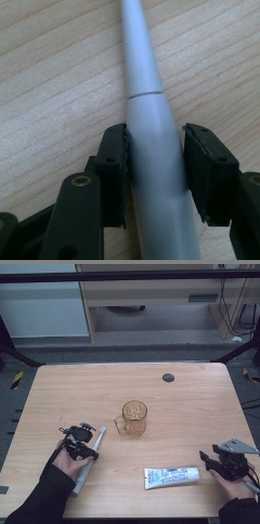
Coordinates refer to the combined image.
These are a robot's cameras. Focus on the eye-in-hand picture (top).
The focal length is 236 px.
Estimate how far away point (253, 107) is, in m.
0.118
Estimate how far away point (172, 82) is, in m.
0.115
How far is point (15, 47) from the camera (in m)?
0.110
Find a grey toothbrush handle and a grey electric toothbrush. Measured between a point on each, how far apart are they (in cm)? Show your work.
Grey toothbrush handle: pixel (156, 179), depth ≈ 8.4 cm
Grey electric toothbrush: pixel (152, 146), depth ≈ 8.5 cm
Offset in the image plane ≈ 1.2 cm
Depth offset = 8.5 − 8.4 = 0.1 cm
Straight-line distance = √(offset in the image plane² + depth offset²) = √(1.2² + 0.1²) = 1.2 cm
